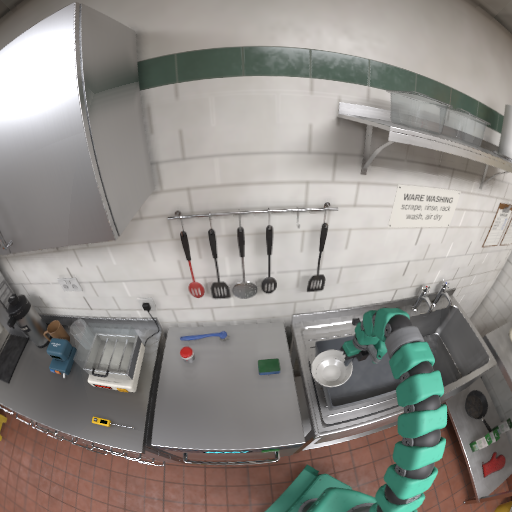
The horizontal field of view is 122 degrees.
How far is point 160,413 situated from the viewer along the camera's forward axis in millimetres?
798

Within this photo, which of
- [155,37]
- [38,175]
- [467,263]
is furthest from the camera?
[467,263]

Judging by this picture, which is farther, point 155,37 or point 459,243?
point 459,243

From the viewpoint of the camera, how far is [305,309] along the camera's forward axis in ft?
3.87

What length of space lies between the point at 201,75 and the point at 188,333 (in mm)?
1117

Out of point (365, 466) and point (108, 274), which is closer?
point (108, 274)

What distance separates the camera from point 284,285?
1065 mm

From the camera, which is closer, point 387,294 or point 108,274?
point 108,274

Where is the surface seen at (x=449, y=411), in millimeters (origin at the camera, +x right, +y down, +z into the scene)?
(1532, 1231, 1164)

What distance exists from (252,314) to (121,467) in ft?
5.42

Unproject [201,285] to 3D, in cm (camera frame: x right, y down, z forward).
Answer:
(-22.0, 11.9, 94.5)

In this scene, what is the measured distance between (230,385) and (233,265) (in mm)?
521

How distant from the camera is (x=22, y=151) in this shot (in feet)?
1.04

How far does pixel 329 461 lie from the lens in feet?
3.98

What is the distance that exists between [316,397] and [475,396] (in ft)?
5.75

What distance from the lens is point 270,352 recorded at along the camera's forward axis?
3.473 feet

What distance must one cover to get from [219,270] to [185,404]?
59.9 centimetres

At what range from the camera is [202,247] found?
0.91 m

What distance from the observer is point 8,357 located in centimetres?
85.4

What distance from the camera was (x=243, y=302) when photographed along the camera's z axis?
111.1 cm

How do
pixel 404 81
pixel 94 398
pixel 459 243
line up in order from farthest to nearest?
1. pixel 459 243
2. pixel 94 398
3. pixel 404 81

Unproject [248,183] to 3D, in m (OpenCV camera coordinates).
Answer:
(-0.025, -0.241, 0.773)

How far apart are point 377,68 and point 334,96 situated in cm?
19.8
